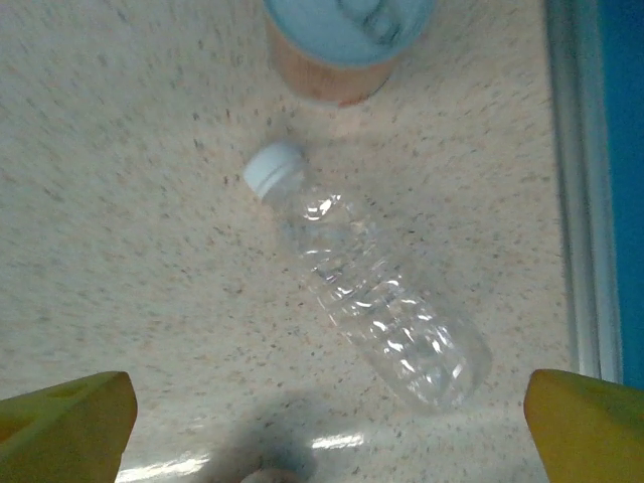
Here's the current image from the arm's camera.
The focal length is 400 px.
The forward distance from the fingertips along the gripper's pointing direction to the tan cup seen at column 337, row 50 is 11.8cm.
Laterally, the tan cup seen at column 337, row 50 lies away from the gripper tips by 0.4cm right.
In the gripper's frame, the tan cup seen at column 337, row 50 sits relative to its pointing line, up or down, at 7.3cm up.
